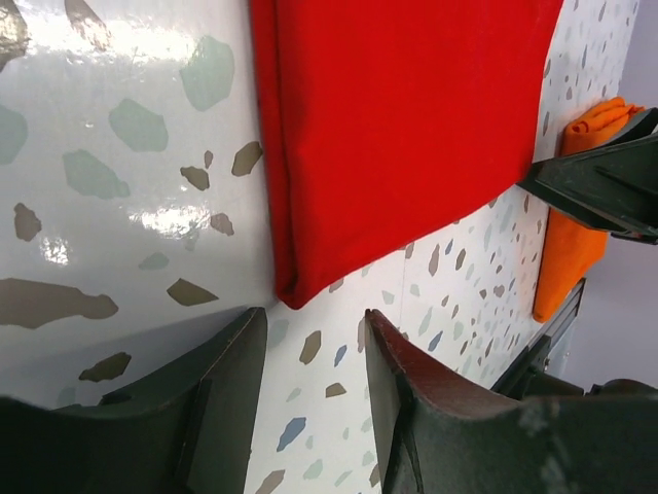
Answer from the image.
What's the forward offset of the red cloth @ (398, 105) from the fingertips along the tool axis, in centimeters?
7.8 centimeters.
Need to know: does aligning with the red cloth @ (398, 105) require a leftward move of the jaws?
No.
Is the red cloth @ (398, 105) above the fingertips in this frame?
Yes.
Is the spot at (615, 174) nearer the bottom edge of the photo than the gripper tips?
No.
